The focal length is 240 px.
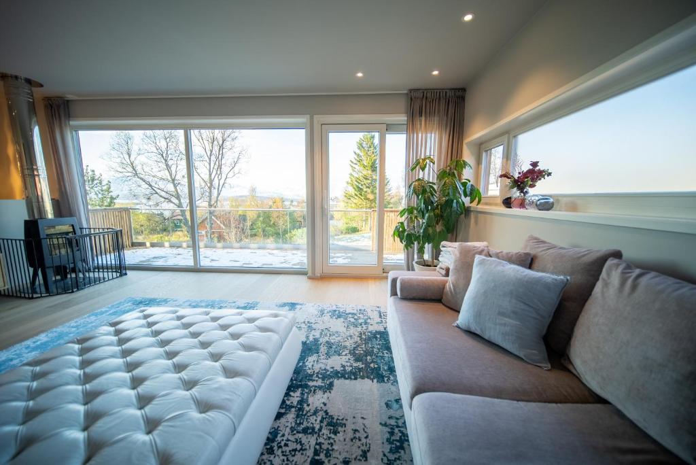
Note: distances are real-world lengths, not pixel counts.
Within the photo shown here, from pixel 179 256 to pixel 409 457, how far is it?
15.2ft

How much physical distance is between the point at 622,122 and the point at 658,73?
0.78 feet

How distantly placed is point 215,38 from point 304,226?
2.53 m

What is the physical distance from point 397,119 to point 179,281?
3.82 m

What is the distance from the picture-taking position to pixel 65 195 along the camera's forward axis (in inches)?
142

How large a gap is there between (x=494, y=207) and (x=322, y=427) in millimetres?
2390

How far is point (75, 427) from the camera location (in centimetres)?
79

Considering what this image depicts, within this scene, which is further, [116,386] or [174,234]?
[174,234]

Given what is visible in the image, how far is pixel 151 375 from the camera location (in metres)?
1.03

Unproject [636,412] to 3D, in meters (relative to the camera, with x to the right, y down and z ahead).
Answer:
(0.89, 0.55, 0.73)

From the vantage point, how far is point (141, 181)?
12.9 feet

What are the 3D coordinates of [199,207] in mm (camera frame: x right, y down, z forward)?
(-2403, -401, 3842)

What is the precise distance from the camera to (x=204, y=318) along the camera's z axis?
1557 millimetres

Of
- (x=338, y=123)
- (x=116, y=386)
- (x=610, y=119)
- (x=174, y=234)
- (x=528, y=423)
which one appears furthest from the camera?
(x=174, y=234)

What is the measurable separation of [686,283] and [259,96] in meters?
4.01

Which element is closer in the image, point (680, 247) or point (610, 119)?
point (680, 247)

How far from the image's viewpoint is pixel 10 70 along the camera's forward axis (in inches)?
105

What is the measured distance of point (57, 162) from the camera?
3506mm

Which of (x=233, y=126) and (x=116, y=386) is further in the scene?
(x=233, y=126)

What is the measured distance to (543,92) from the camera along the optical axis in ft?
5.76

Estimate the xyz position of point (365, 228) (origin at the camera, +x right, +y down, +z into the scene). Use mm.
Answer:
(266, -68, 3646)

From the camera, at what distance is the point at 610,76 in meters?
1.31

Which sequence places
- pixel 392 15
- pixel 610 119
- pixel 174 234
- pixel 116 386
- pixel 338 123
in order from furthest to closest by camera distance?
pixel 174 234, pixel 338 123, pixel 392 15, pixel 610 119, pixel 116 386
